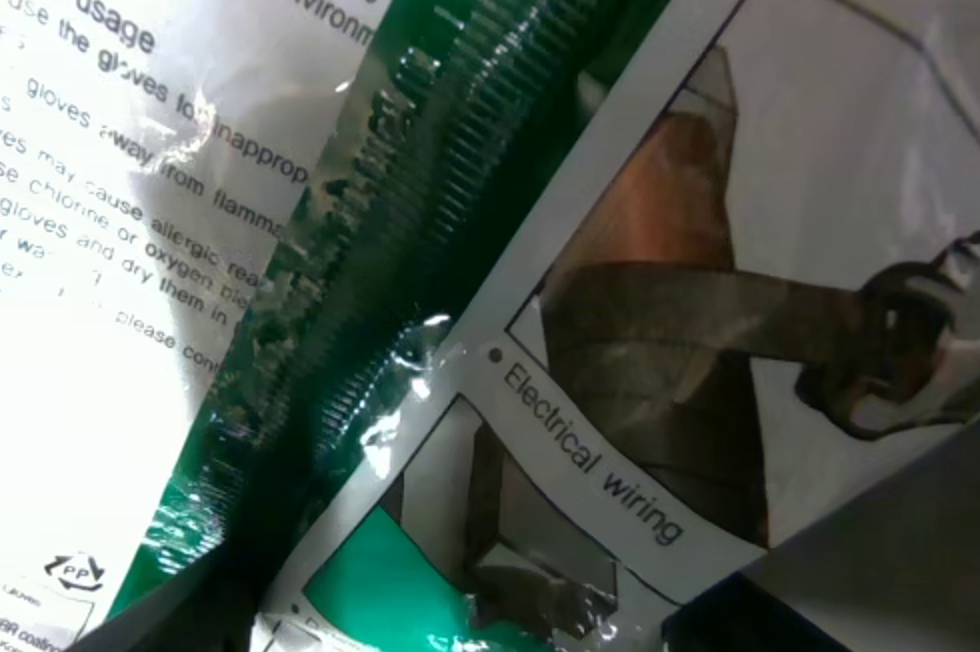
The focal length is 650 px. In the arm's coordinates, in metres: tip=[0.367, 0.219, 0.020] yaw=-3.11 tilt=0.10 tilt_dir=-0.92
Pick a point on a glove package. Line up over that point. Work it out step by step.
Glove package: at (111, 289)
Spot straight below the gripper: (448, 579)
Gap right in the picture: about -0.042 m
Gap up in the picture: about 0.044 m
Picture right, in the arm's axes = (cos(yaw), sin(yaw)) = (cos(-3.11), sin(-3.11)) = (-1.000, -0.032)
Picture up, in the arm's axes = (-sin(yaw), cos(yaw)) = (0.032, -1.000)
Move = gap right * picture right + gap up * picture up = -0.042 * (-1.000, -0.032) + 0.044 * (0.032, -1.000) = (0.043, -0.043) m
New position = tip + move = (0.367, 0.219) + (0.043, -0.043) = (0.410, 0.176) m
Distance to move = sqrt(0.043^2 + (-0.043)^2) = 0.061 m
Lined up to begin with (within 0.02 m)? 0.061 >= 0.02, so no
